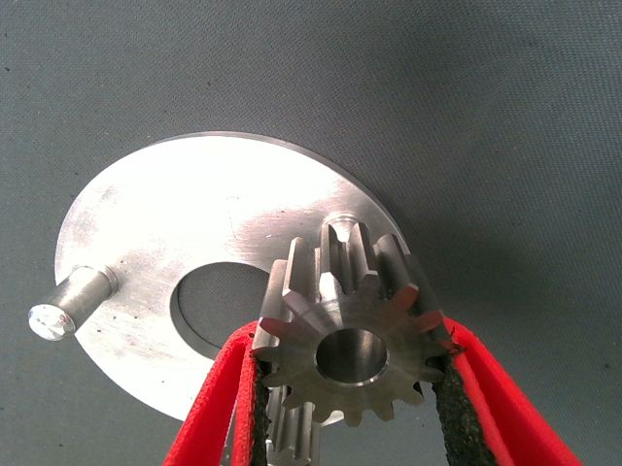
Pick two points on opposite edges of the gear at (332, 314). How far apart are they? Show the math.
Physical size ≈ 4.5 cm
Edge pixels: (291, 246), (393, 415)
Size in pixels = sqrt((393 - 291)^2 + (415 - 246)^2) = 197 px
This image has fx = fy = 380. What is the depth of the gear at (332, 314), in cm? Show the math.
Depth = focal length * physical size / size in pixels = 380 * 4.5 / 197 = 8.7 cm
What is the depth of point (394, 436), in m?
0.178
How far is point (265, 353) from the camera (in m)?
0.077
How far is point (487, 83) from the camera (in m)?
0.114
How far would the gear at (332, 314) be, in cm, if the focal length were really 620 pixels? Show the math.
Depth = focal length * physical size / size in pixels = 620 * 4.5 / 197 = 14.2 cm
